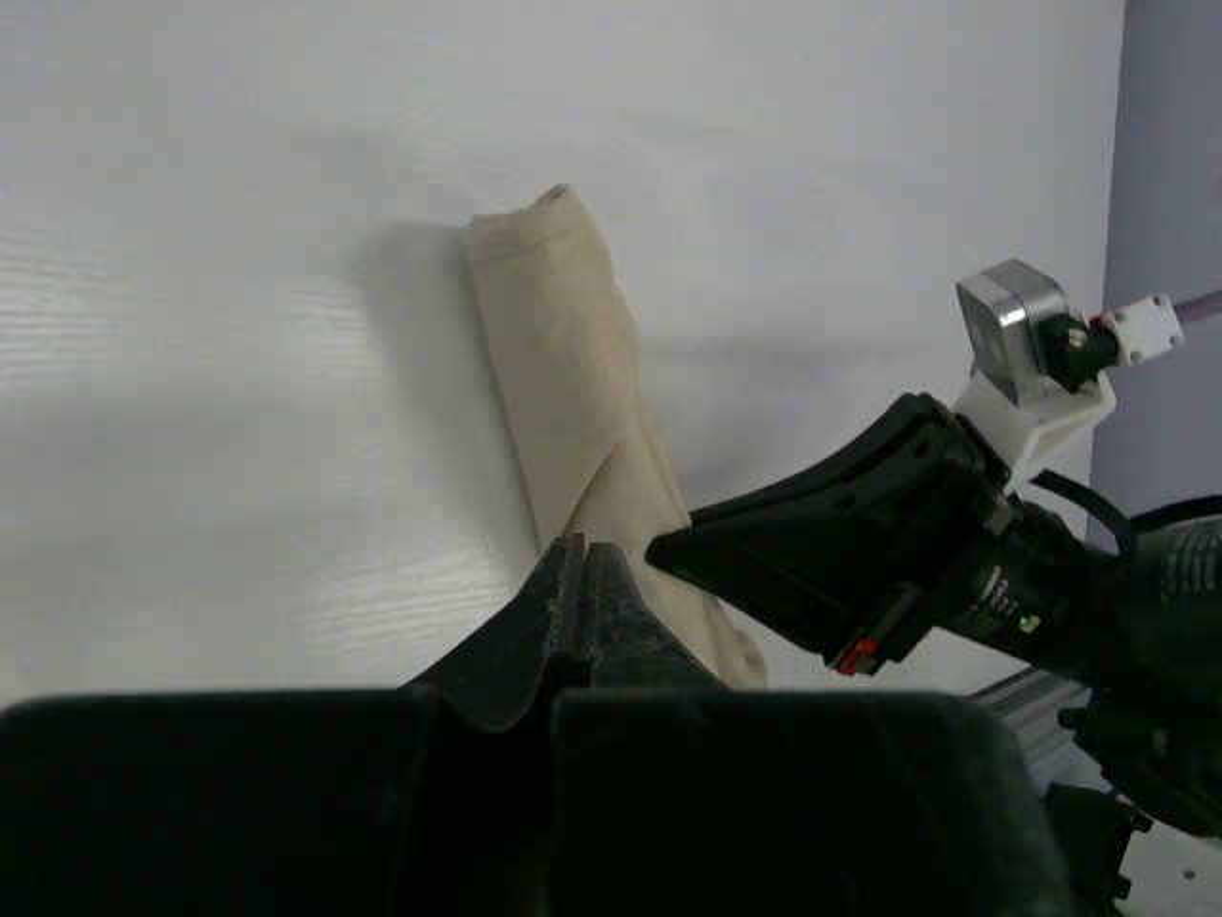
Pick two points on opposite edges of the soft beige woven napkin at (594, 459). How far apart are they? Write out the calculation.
Actual span ≈ 6.0 cm
Endpoints: (528, 485), (660, 435)
Span in pixels = √((660 - 528)² + (485 - 435)²) = 141 px
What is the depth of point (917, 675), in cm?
57.5
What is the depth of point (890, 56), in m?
0.485
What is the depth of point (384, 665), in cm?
31.3
